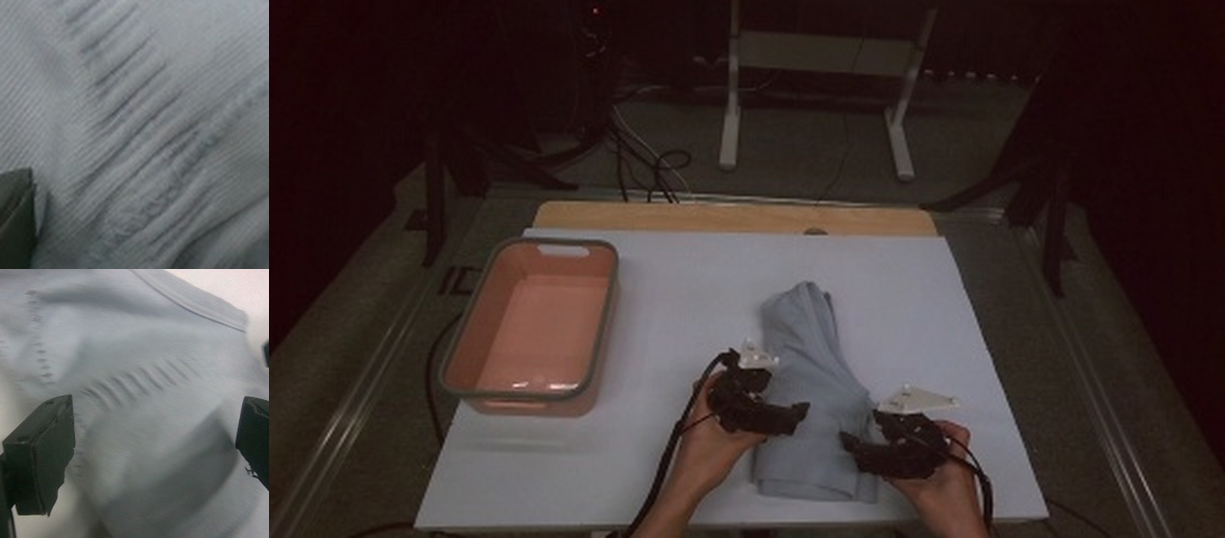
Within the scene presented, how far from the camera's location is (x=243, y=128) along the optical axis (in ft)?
0.32

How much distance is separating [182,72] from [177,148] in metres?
0.01

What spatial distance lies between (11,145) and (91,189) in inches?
0.73

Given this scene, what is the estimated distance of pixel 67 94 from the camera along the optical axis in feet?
0.33

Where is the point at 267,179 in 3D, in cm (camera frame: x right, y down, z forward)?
(2.5, 0.9, 10.1)

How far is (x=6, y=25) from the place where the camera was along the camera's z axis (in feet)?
0.34

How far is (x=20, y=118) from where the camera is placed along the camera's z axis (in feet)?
0.33

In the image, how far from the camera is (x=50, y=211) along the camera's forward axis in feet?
0.30

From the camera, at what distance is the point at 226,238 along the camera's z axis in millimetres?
101

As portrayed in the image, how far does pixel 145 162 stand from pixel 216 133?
14 millimetres

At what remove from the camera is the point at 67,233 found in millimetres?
92

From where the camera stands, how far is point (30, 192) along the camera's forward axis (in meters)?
0.09

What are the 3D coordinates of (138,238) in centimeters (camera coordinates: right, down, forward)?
(0.1, 1.8, 9.2)

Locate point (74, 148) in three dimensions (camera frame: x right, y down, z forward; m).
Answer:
(-0.011, 0.003, 0.096)

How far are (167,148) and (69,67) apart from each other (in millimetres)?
24

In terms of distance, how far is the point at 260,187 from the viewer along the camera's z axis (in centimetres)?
10.0
